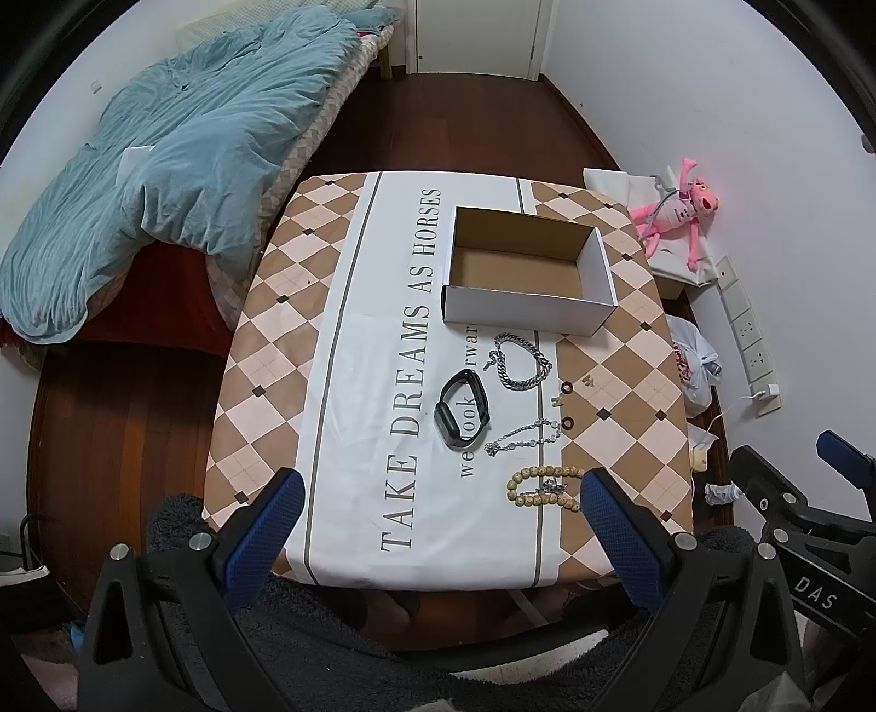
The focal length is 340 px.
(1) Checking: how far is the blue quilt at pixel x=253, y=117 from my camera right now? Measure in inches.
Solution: It's 14.9 in away.
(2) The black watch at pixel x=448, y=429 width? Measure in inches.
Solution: Best guess: 2.2 in.
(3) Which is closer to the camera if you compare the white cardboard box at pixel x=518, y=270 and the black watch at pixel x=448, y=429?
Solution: The black watch, I think.
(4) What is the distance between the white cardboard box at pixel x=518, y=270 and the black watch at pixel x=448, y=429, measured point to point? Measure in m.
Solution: About 0.227 m.
